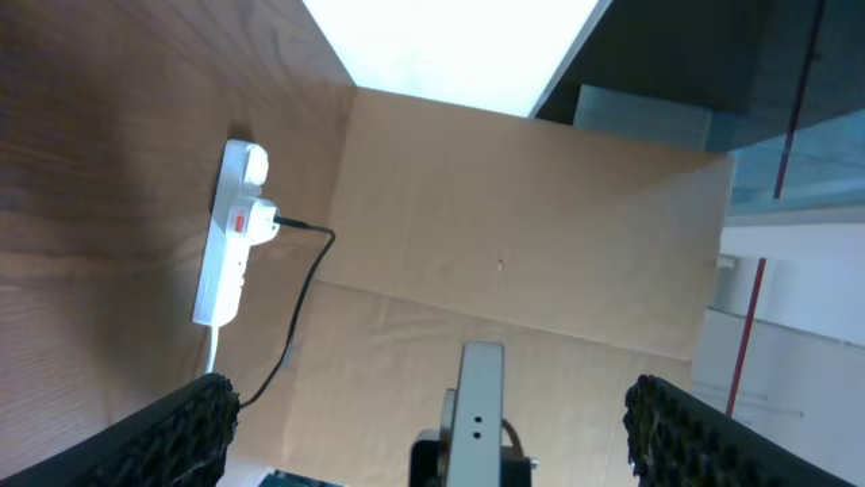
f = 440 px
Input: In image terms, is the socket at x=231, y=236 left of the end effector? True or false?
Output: true
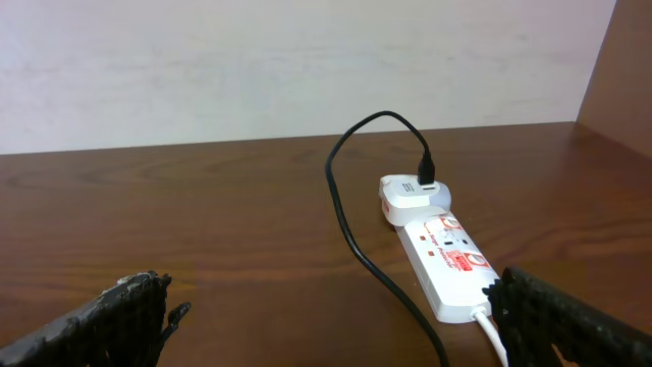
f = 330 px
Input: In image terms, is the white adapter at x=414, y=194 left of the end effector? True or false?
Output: false
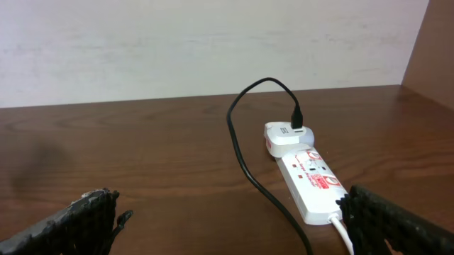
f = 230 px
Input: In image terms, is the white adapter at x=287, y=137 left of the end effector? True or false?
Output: false
